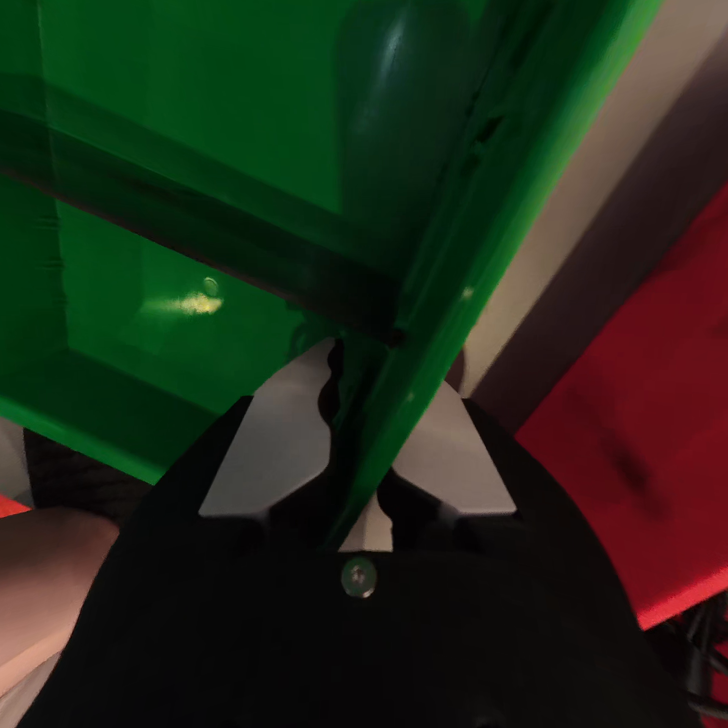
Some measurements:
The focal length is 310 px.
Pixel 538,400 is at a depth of 159 mm.
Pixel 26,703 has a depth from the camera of 241 mm.
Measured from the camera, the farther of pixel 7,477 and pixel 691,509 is pixel 7,477.
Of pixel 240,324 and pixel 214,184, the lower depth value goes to pixel 214,184.
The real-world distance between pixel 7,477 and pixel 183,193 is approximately 349 mm.
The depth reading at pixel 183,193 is 143 mm.
